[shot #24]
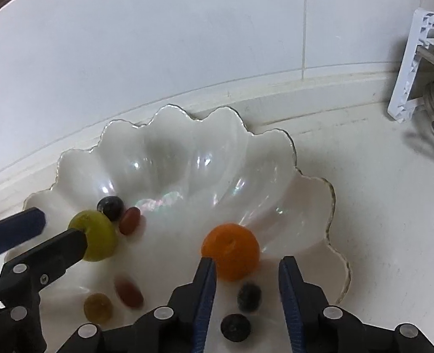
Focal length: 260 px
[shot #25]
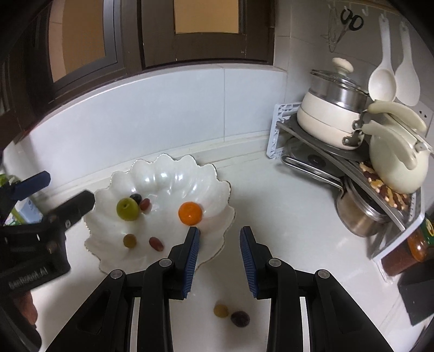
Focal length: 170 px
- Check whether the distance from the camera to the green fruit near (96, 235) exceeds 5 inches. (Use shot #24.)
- Yes
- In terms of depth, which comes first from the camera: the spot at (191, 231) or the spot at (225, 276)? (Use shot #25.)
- The spot at (191, 231)
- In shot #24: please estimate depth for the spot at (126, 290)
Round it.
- 8 inches
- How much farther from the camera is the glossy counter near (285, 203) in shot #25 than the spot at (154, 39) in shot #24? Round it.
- 5 inches
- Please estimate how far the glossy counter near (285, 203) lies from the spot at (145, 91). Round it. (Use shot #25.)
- 15 inches
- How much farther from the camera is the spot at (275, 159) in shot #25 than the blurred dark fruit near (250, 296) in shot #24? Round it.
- 11 inches
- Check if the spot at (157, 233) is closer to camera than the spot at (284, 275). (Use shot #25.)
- No
